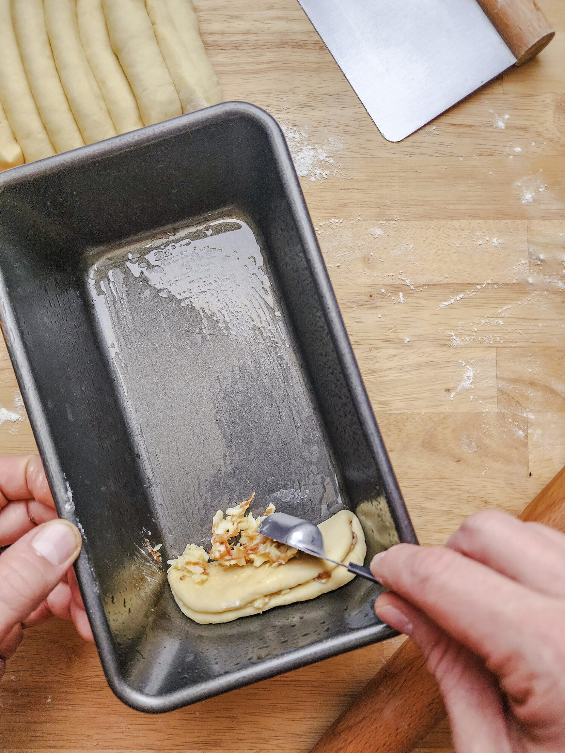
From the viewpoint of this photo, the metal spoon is three hundred fifty-five millimetres away.
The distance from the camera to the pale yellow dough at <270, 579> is three hundred fifty-two millimetres.
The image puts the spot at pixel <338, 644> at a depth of three hundred fourteen millimetres.
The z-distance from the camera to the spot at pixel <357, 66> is four hundred thirty-three millimetres.
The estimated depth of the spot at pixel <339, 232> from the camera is four hundred twenty-seven millimetres.
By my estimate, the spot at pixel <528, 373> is four hundred twenty-three millimetres from the camera.
